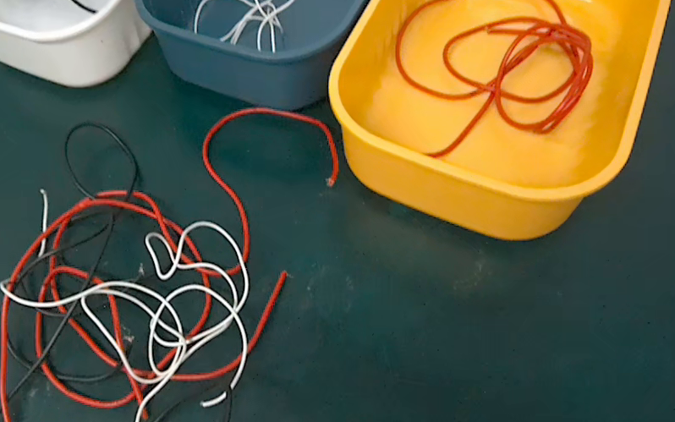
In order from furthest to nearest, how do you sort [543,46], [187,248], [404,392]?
[543,46], [187,248], [404,392]

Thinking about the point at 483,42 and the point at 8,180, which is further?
the point at 483,42

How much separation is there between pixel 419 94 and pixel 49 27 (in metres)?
0.325

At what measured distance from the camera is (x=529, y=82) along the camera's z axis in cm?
42.9

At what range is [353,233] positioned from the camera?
36.9 centimetres

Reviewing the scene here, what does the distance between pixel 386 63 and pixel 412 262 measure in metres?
0.150

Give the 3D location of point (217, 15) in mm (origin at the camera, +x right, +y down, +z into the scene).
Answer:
(-103, -156, 471)

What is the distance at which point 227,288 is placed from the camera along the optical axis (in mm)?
347

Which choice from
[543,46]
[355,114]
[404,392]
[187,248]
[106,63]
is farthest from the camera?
[543,46]

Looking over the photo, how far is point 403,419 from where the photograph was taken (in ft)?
1.025

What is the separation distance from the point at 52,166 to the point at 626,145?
363 mm

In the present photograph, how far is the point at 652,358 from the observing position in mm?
334

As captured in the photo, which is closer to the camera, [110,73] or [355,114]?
[355,114]

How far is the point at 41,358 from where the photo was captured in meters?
0.316

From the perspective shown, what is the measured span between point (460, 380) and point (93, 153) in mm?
286

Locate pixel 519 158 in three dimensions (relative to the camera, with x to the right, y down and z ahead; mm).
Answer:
(113, -32, 395)

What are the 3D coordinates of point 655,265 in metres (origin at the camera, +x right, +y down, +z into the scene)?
(0.175, 0.029, 0.361)

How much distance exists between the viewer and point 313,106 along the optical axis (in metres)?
0.423

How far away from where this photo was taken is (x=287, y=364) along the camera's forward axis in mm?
325

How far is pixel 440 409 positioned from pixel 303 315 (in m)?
0.087

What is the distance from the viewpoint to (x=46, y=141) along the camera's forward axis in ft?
1.332

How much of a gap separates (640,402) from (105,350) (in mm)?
288
